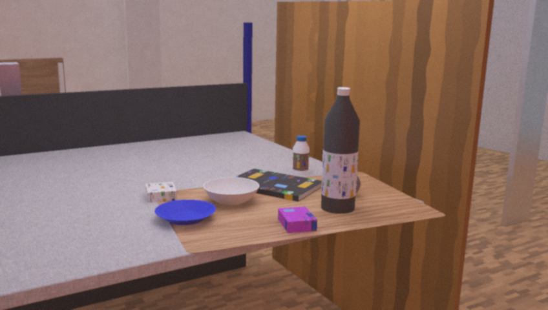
Q1. What's the length of the vector from the box @ (161, 192) to the bottle @ (340, 155)? Report lengths in feet.
A1. About 1.6 feet

Q2. What distance separates the book @ (282, 184) from the camera? Report lengths in feet.
A2. About 5.1 feet

Q3. Tell me if the plate @ (185, 211) is beyond 2.9 feet from the camera.
A3. Yes

Q4. what is distance of the bottle @ (340, 155) to the camera
Report lengths in feet.
A4. About 4.4 feet

Q5. Say the depth of the box @ (161, 192). Report lengths in feet.
A5. About 4.7 feet

